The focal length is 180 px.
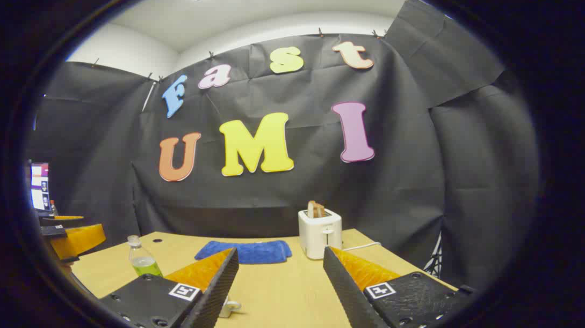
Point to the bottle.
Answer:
[143, 261]

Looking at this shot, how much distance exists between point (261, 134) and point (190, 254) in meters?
0.689

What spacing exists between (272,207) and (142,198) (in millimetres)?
900

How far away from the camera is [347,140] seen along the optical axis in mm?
705

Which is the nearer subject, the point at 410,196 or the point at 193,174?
the point at 410,196

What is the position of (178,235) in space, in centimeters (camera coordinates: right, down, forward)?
(-62.8, 44.0, 72.1)

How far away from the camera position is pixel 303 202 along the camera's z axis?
2.398 feet

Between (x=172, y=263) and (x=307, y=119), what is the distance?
2.951 feet

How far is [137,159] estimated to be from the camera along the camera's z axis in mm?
838

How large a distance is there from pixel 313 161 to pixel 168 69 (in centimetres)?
167.9

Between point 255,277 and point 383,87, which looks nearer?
point 255,277

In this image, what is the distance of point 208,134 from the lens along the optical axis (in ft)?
2.745

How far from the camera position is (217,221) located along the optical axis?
2.457ft

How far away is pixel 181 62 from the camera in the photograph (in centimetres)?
108.1

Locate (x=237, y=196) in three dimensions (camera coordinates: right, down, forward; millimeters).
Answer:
(-256, 173, 759)

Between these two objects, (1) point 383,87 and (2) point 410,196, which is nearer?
(2) point 410,196

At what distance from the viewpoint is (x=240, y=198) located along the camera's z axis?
0.757 metres

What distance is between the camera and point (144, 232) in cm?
75.0
